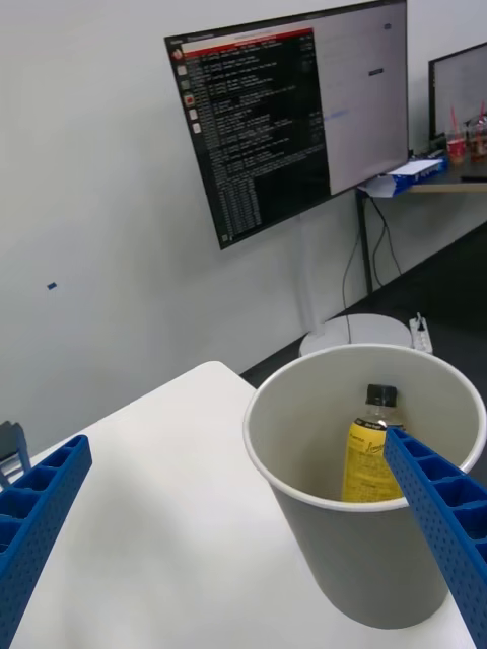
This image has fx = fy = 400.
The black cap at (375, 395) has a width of 20 millimeters.
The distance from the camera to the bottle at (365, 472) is 407 millimeters.
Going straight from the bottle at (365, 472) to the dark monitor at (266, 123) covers 1306 millimeters.
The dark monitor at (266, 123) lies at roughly 1386 millimeters from the camera.
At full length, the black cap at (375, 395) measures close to 29 millimeters.
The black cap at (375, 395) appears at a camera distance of 424 millimeters.
